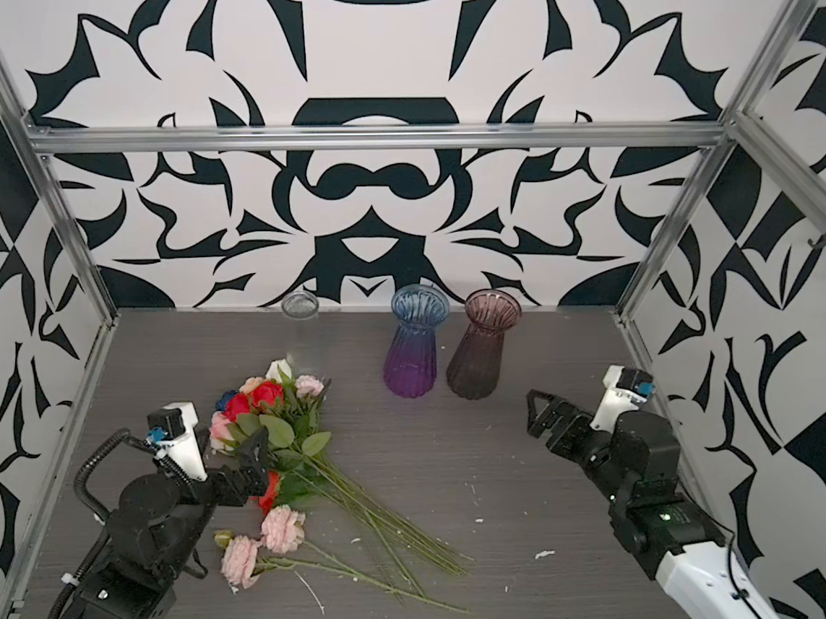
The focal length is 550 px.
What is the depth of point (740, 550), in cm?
93.8
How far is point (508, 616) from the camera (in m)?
0.829
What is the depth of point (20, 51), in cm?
86.2
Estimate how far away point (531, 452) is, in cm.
73.0
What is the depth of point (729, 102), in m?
0.924
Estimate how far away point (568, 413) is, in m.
0.716
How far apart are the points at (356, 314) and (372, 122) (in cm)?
43.2
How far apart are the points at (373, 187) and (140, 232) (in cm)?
48.7
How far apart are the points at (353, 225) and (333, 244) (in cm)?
6.4
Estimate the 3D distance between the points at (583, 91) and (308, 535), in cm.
87.8
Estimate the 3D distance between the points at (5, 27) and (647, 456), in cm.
107.3
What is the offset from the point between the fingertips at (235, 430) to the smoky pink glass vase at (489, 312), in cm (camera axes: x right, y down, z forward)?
41.1, -18.4, 26.2
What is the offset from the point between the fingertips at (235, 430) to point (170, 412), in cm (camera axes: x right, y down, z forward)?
-5.1, -3.4, -11.4
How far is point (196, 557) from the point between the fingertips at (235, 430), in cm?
16.6
